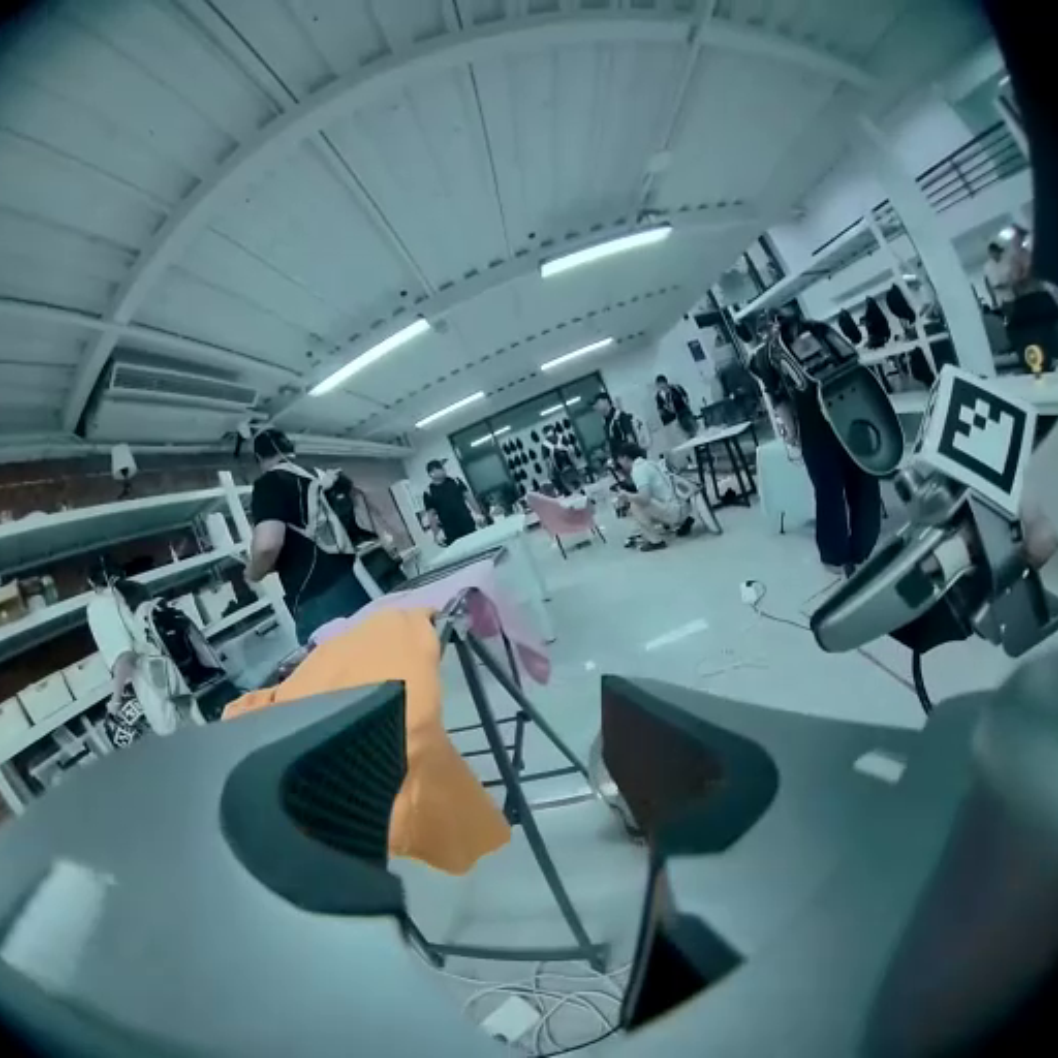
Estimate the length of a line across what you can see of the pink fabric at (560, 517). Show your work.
Actual span ≈ 71.7 cm
Edge pixels: (532, 510), (592, 526)
Span in the image = √((592 − 532)² + (526 − 510)²) = 62 px
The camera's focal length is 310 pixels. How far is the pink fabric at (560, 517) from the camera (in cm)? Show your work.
Distance from the camera = focal length × actual span ÷ span in the image = 310 × 71.7 ÷ 62 = 358.5 cm
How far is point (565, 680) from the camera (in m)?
1.543
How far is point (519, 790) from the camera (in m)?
0.440
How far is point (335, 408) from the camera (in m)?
3.715
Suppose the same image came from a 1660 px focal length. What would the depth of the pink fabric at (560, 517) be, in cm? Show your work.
Distance from the camera = focal length × actual span ÷ span in the image = 1660 × 71.7 ÷ 62 = 1919.7 cm
